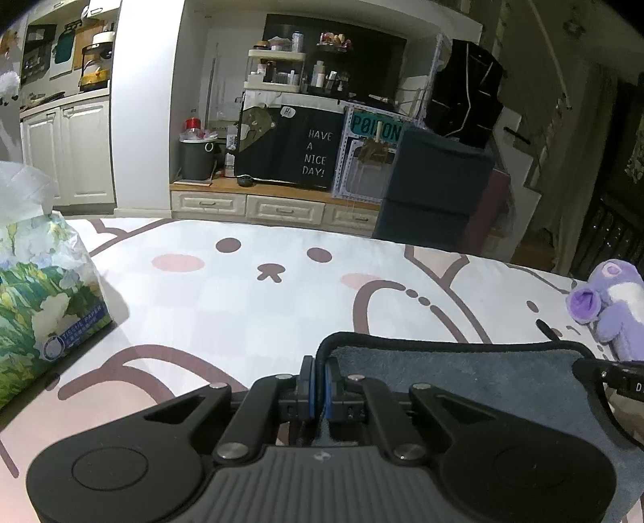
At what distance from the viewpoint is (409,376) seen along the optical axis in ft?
0.599

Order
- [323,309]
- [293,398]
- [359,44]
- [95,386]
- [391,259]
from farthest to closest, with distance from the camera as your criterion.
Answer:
[359,44], [391,259], [323,309], [95,386], [293,398]

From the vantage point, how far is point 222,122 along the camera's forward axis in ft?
5.924

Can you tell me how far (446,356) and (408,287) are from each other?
0.302 feet

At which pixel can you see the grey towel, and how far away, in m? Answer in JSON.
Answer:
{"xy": [463, 378], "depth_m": 0.189}

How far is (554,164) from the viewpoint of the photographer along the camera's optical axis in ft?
6.167

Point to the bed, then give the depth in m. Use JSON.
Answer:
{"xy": [250, 306], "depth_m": 0.220}

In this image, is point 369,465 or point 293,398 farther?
point 293,398

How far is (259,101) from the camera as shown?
1.459m

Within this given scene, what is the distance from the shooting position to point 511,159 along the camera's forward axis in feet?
5.258

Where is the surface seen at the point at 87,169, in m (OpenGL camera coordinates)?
(-1.603, 0.853, -1.464)

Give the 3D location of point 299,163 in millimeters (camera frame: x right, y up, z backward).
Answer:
(-128, 795, -1707)

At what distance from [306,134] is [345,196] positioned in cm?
46.3

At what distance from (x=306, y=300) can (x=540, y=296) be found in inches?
12.49

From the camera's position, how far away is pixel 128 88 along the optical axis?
117.5 centimetres

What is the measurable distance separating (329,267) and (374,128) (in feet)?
5.214

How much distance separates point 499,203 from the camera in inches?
62.61

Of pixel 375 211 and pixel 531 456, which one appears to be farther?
pixel 375 211

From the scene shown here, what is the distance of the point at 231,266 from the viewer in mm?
254
